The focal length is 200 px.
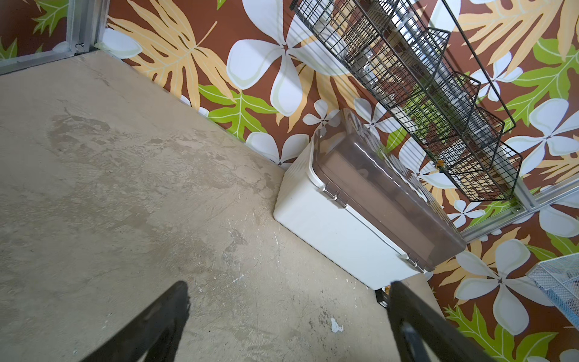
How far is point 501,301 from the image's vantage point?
0.63 m

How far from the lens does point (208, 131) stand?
451 millimetres

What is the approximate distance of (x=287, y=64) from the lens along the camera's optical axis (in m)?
0.44

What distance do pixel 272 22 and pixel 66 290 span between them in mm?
471

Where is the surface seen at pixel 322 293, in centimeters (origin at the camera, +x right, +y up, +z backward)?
(6.4, -20.2, -38.1)

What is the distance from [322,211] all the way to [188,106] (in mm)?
365

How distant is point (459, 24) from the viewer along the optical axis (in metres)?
0.39

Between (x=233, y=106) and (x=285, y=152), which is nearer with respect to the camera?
(x=233, y=106)

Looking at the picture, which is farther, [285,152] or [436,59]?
[285,152]

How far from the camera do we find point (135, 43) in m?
0.42

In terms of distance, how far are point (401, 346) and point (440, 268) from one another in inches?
37.44

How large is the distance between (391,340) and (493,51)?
1.972ft

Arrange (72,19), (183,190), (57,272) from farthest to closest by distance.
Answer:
(72,19) > (183,190) > (57,272)

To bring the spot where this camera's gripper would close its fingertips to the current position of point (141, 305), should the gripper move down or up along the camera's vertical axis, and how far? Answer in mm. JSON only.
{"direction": "down", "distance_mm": 73}

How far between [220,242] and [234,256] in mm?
30

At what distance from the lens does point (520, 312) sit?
0.59 meters

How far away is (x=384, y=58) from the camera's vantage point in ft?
1.39

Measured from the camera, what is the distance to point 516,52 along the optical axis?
0.42 meters

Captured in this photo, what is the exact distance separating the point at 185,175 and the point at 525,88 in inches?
29.45

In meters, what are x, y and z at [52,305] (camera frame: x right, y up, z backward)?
(-0.203, -0.102, -0.175)

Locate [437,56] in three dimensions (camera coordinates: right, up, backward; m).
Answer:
(0.292, 0.224, -0.397)

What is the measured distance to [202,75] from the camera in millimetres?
459

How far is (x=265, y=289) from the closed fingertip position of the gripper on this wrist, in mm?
246

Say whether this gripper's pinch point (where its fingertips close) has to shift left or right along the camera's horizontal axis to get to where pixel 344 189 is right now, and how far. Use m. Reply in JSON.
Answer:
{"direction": "right", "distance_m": 0.096}

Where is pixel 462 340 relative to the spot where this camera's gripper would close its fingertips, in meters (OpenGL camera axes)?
(0.054, 0.005, 0.032)

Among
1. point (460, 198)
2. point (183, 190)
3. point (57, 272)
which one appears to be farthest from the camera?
point (460, 198)

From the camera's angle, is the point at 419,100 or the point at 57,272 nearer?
the point at 57,272
